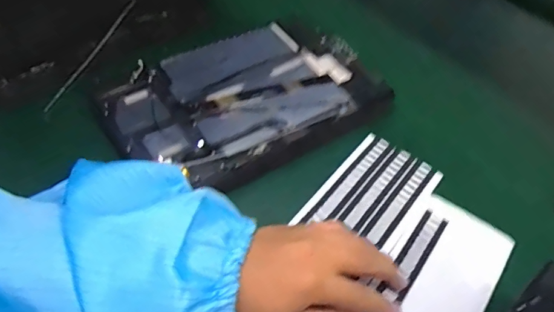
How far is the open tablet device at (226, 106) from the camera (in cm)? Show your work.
Edge pixels: (119, 155), (345, 43)
True size: about 23.4 cm
Size in the image = sqrt((345 - 119)^2 + (155 - 43)^2) = 252 px
Focal length: about 440 px
Distance from the camera = focal length * true size / size in the image = 440 * 23.4 / 252 = 40.9 cm
